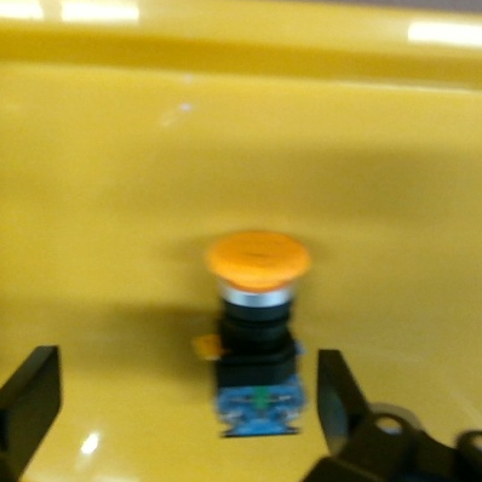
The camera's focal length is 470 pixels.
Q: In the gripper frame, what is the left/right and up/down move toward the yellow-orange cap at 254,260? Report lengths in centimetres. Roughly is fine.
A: It's 2 centimetres right and 3 centimetres up in the gripper's frame.
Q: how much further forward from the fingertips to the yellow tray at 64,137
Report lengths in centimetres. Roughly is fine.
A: Approximately 3 centimetres.
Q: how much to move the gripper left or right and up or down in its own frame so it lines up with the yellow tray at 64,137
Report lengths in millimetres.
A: To line the gripper up with the yellow tray at 64,137 in its own frame, it should move 52 millimetres left and 79 millimetres up.
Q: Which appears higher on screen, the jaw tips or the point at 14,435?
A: The jaw tips are higher in the frame.
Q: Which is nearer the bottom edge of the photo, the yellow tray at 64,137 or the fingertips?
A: The fingertips are nearer the bottom of the photo than the yellow tray at 64,137.
